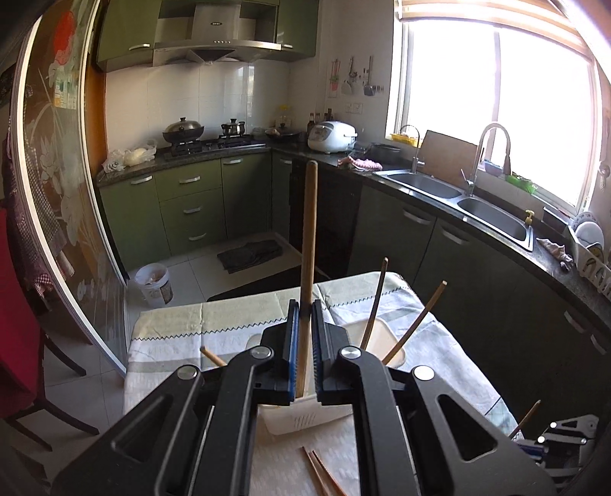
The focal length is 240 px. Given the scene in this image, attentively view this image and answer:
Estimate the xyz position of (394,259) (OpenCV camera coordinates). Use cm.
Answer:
(41.6, 4.4, 102.7)

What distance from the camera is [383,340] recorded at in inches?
8.70

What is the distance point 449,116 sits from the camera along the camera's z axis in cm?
109.9

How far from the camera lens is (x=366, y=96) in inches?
56.19

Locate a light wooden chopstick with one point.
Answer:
(308, 244)

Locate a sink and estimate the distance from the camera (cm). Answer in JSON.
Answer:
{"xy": [493, 218], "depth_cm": 86.2}

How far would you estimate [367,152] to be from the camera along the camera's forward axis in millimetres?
1362

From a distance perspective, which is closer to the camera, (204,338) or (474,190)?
(204,338)

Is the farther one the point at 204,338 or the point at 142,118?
the point at 142,118

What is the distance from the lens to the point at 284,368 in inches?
2.99

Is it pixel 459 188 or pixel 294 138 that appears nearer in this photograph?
pixel 459 188

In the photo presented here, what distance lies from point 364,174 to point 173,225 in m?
1.30

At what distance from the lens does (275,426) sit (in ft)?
0.66

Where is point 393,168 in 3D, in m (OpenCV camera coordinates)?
(0.530, -0.483, 1.255)

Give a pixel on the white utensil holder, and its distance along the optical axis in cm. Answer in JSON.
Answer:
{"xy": [386, 336], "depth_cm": 22.0}

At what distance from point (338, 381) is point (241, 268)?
167.4 centimetres

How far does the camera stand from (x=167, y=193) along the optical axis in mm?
1345

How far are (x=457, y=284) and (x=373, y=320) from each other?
2.506 feet

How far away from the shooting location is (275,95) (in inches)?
75.69

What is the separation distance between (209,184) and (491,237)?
63.83 inches
